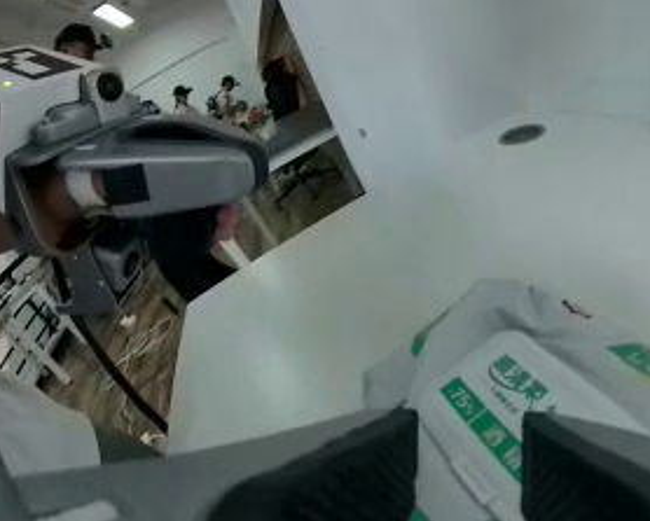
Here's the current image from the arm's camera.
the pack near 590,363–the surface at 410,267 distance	21 centimetres
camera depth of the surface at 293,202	329 centimetres
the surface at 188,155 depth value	17 centimetres
